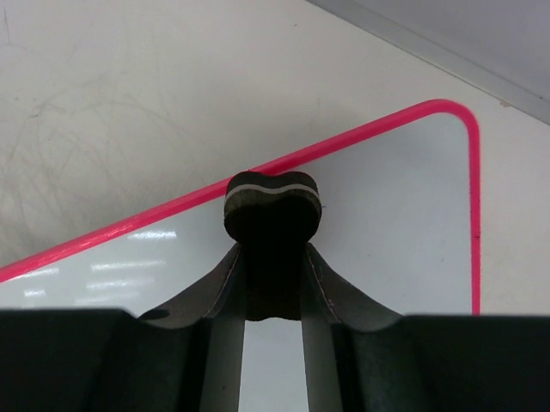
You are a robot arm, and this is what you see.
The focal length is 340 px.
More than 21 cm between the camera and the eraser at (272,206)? no
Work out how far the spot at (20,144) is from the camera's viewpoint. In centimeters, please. 36.4 cm
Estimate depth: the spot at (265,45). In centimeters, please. 36.0 cm
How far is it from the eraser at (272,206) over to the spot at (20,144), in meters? 0.369 m
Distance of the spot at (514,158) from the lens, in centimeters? 34.4 cm
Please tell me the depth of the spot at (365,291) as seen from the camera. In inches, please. 8.9 in
